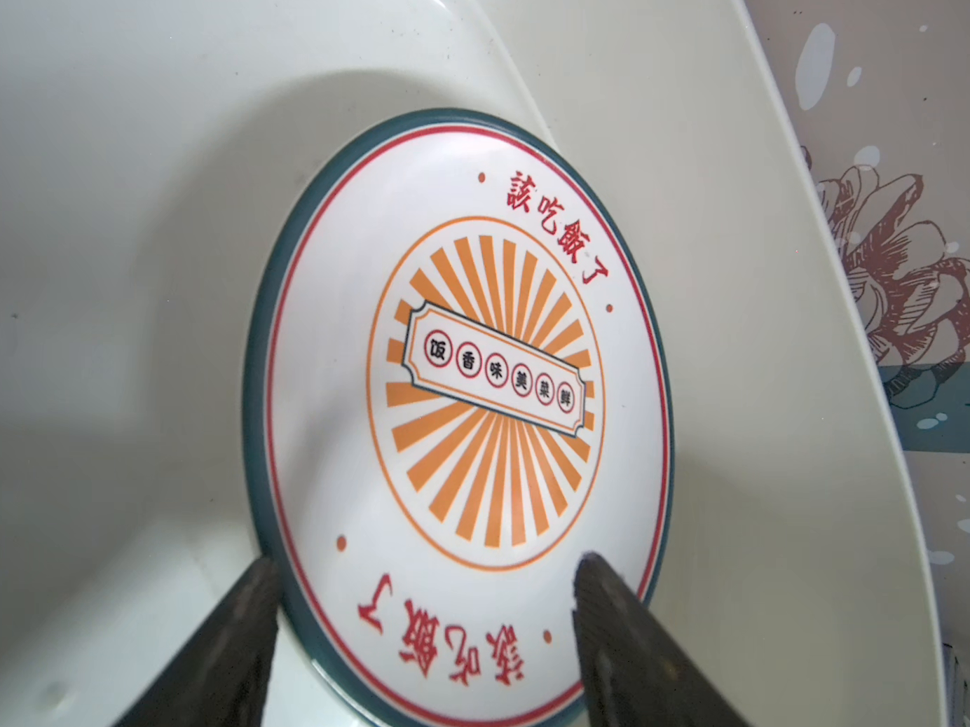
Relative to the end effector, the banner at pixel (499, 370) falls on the right.
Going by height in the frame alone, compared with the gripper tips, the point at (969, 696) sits lower.
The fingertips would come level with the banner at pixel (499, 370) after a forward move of 7.7 centimetres.
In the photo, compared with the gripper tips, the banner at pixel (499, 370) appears higher.
